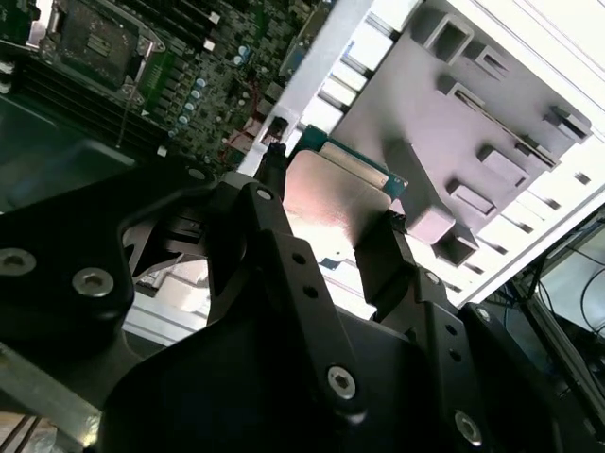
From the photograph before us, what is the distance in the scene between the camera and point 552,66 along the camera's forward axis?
35.1cm

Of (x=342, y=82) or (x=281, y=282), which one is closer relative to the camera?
(x=281, y=282)

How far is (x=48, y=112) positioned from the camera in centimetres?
36.3

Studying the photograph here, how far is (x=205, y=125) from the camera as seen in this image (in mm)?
369

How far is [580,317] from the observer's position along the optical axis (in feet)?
5.024

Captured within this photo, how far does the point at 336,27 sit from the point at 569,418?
18.1 centimetres

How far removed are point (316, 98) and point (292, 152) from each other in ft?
0.844

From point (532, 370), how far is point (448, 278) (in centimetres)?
43.2

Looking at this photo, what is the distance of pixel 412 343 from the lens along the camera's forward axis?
3.52 inches

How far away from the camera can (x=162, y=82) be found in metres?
0.347

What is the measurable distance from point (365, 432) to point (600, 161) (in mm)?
476

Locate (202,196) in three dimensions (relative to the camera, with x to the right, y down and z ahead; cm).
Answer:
(-2.6, -0.8, 10.1)

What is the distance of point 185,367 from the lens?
6.1cm

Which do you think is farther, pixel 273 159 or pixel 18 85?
pixel 18 85

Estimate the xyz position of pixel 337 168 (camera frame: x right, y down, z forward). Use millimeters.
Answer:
(13, -21, 139)

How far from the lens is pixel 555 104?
14.31 inches

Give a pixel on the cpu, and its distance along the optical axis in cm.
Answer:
(336,193), 14.3 cm

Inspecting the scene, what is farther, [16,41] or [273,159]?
[16,41]
